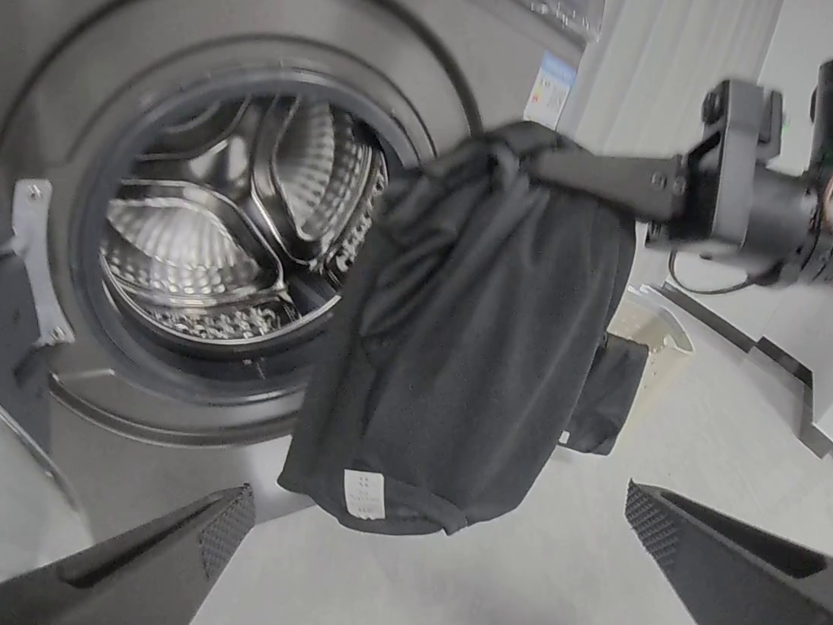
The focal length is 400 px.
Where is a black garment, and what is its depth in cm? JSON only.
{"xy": [485, 282], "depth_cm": 18.0}
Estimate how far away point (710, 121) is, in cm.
16.6
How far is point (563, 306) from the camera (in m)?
0.178
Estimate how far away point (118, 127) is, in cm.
20.2
